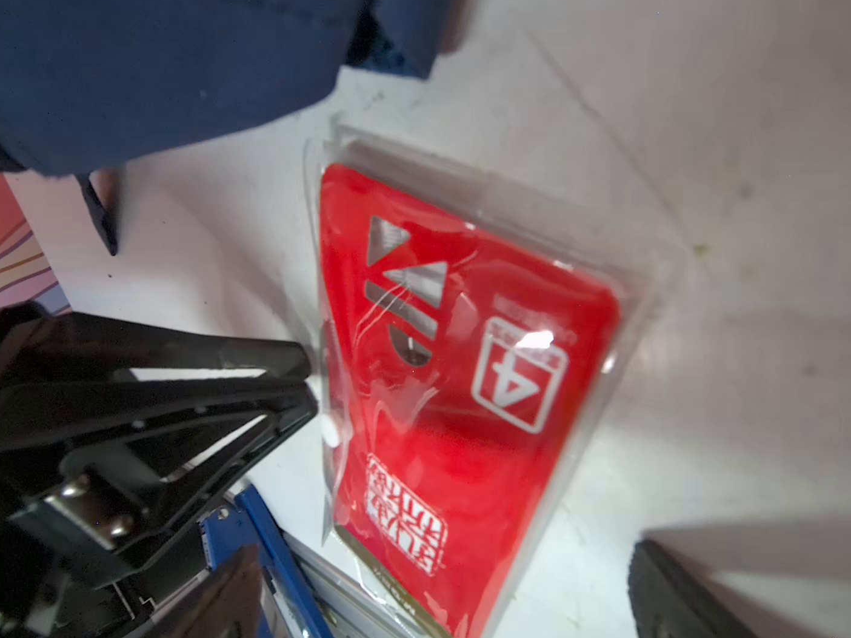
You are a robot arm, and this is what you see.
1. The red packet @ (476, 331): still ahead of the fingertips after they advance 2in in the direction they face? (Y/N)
N
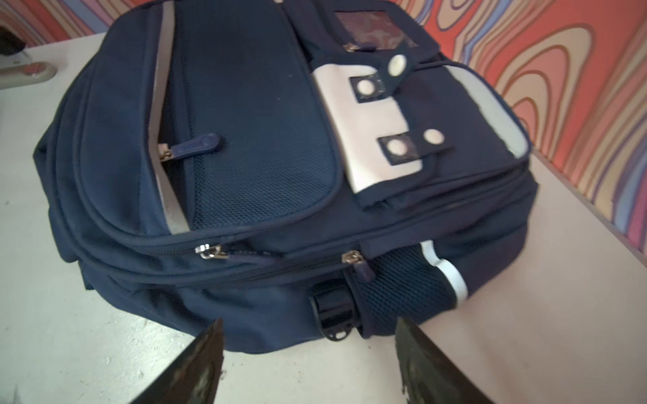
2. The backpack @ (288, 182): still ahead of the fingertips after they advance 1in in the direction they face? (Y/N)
Y
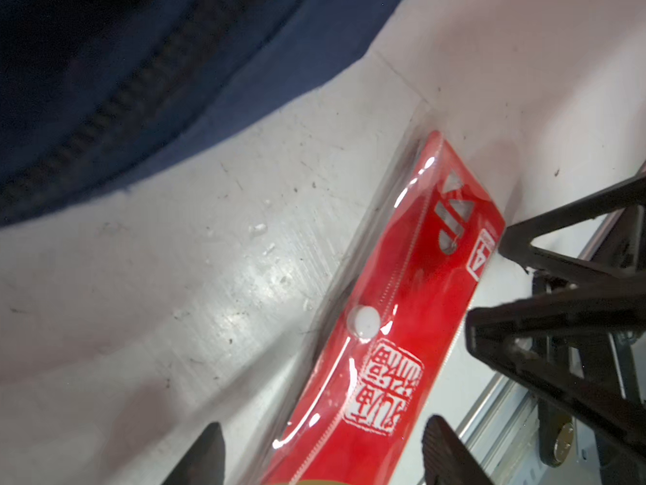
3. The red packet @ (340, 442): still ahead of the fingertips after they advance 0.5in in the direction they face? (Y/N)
Y
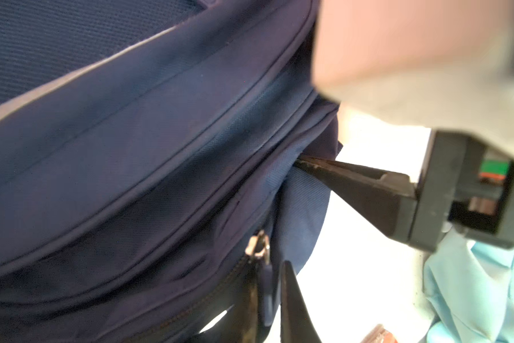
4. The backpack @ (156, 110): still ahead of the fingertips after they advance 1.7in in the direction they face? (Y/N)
N
